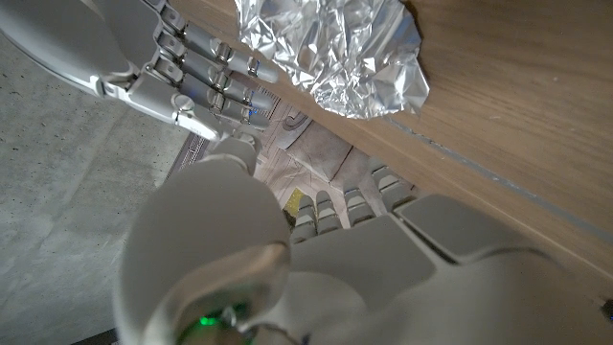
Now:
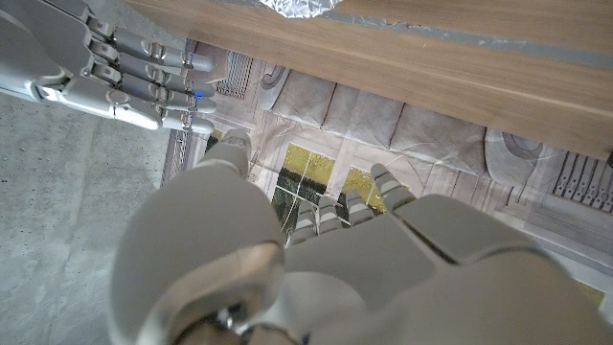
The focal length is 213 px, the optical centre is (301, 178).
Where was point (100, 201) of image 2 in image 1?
[98, 187]
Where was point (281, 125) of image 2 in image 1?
[292, 167]
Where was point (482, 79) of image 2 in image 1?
[490, 201]
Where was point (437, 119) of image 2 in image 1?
hidden
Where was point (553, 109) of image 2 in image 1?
[554, 249]
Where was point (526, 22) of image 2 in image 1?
[538, 184]
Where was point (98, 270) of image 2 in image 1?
[72, 254]
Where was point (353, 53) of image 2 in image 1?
[375, 135]
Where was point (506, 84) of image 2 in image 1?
[512, 214]
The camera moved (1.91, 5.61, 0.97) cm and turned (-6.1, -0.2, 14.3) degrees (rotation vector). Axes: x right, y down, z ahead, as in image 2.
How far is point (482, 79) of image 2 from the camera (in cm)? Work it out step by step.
In image 1: (490, 201)
Lens distortion: small, but non-square pixels can throw off triangulation
Estimated depth ≈ 29.9 cm
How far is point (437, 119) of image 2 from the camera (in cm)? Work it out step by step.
In image 1: hidden, so can't triangulate
Estimated depth ≈ 47.7 cm
